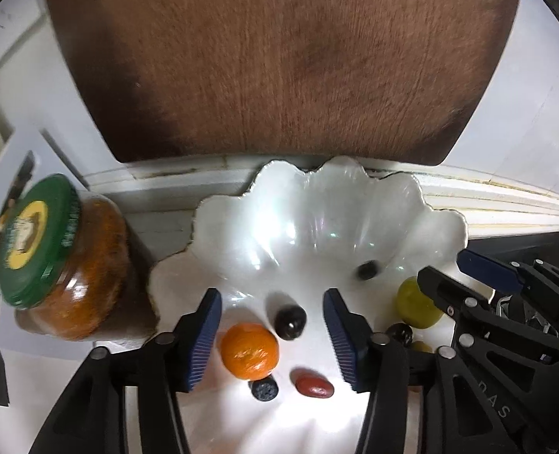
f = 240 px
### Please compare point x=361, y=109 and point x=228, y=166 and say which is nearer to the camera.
point x=361, y=109

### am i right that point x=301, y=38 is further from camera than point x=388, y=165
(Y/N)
N.

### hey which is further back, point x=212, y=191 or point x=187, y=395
point x=212, y=191

